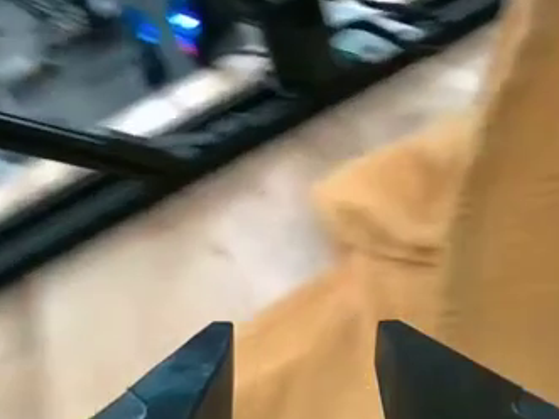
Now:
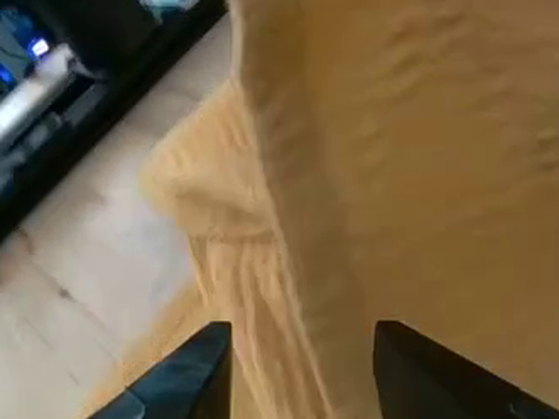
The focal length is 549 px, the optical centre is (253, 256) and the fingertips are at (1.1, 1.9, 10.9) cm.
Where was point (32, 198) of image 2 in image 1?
[201, 171]
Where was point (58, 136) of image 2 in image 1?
[245, 131]
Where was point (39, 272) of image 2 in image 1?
[201, 229]
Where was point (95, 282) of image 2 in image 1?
[249, 250]
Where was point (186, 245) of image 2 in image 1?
[335, 247]
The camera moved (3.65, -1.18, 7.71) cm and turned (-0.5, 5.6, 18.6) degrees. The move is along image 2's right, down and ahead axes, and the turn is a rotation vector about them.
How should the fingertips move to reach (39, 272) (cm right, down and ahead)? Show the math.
Same point in image 1: (201, 229)
Lens distortion: small
With the camera's turn undone = (201, 229) rotated by (0.5, -5.6, -18.6) degrees = (140, 251)
Parallax in x = 140 − 39 = 101 px
Pixels from centre = 140 − 253 = -113 px
Depth = (focal length × move right − pixels from centre × move ahead) / parallax = (549 × 3.65 − (-113) × 7.71) / 101 = (2003.85 − (-871.23)) / 101 = 2875.08 / 101 = 28.5 cm
Right of the camera = (x − centre x) × depth / focal length = (39 − 253) × 28.5 / 549 = -11.1 cm
Down from the camera = (y − centre y) × depth / focal length = (272 − 256) × 28.5 / 549 = 0.8 cm
Offset = (right, down, depth) − fingertips = (-11.1, 0.8, 28.5) − (1.1, 1.9, 10.9) = (-12.2, -1.1, 17.6) cm
Between the fingers? no
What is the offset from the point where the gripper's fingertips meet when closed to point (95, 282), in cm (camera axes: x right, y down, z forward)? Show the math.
Same point in image 1: (249, 250)
Lens distortion: small
With the camera's turn undone = (249, 250) rotated by (0.5, -5.6, -18.6) degrees = (194, 256)
Parallax in x = 194 − 95 = 99 px
Pixels from centre = 194 − 253 = -59 px
Depth = (focal length × move right − pixels from centre × move ahead) / parallax = (549 × 3.65 − (-59) × 7.71) / 99 = (2003.85 − (-454.89)) / 99 = 2458.74 / 99 = 24.8 cm
Right of the camera = (x − centre x) × depth / focal length = (95 − 253) × 24.8 / 549 = -7.1 cm
Down from the camera = (y − centre y) × depth / focal length = (282 − 256) × 24.8 / 549 = 1.2 cm
Offset = (right, down, depth) − fingertips = (-7.1, 1.2, 24.8) − (1.1, 1.9, 10.9) = (-8.2, -0.7, 13.9) cm
Between the fingers? no
